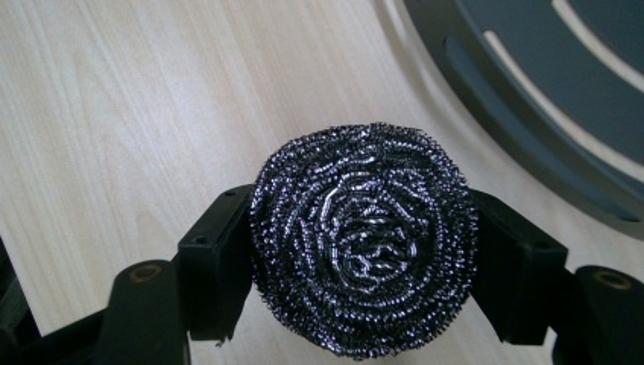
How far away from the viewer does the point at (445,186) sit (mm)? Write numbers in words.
seventy-five millimetres
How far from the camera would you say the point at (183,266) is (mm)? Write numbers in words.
sixty-seven millimetres
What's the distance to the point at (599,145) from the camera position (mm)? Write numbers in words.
one hundred sixty-four millimetres
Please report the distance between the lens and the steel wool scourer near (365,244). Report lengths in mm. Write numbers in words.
seventy-four millimetres
